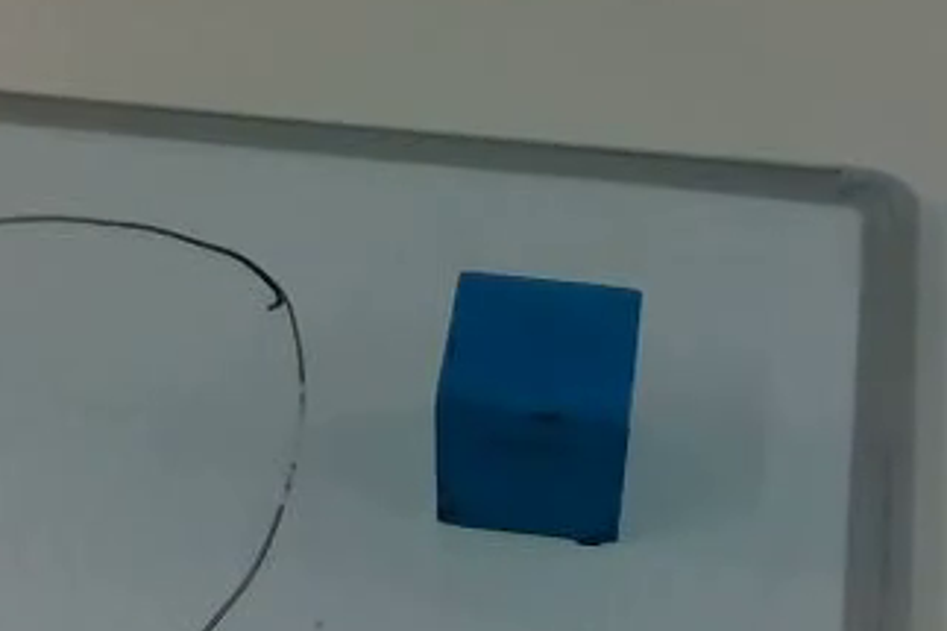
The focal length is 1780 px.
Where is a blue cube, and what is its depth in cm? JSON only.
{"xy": [540, 350], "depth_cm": 45.1}
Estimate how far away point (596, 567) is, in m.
0.469
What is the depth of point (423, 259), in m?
0.553
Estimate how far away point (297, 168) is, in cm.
58.5
